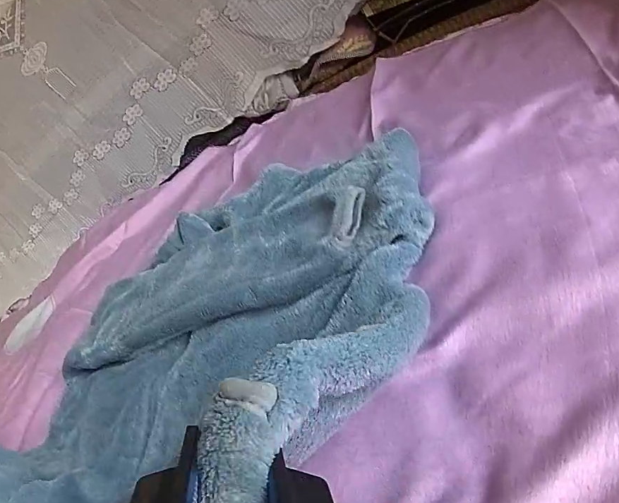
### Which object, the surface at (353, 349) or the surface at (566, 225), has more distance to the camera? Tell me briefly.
That would be the surface at (566, 225).

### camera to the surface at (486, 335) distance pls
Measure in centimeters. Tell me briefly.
Close to 18 cm.

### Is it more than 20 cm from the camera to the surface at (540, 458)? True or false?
false

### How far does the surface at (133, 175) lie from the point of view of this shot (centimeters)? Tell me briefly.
I'd say 93 cm.

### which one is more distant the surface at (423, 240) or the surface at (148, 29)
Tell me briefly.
The surface at (148, 29), by depth.

